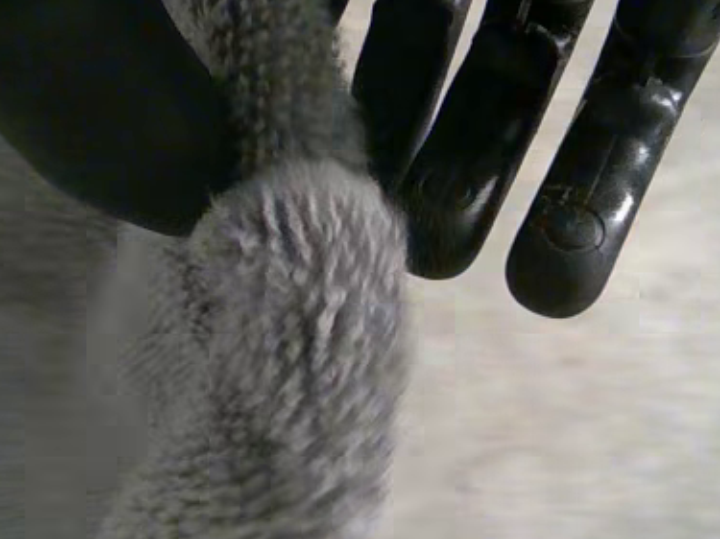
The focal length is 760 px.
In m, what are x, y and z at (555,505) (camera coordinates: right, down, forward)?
(0.114, 0.138, 0.443)

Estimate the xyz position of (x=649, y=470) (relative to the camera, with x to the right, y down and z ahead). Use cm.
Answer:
(17.2, 12.0, 45.2)

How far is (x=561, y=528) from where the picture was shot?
43.9 centimetres

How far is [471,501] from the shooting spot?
1.449 feet

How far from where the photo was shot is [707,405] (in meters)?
0.467

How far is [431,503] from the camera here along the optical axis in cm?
44.0

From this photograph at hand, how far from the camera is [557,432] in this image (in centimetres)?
45.8

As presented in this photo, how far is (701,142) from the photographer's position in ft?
1.742

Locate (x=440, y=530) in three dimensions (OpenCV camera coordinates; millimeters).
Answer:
(47, 151, 435)

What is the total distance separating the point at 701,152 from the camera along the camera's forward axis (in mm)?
528

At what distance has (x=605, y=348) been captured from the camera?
0.477 m

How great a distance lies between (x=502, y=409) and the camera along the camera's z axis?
46.1 cm
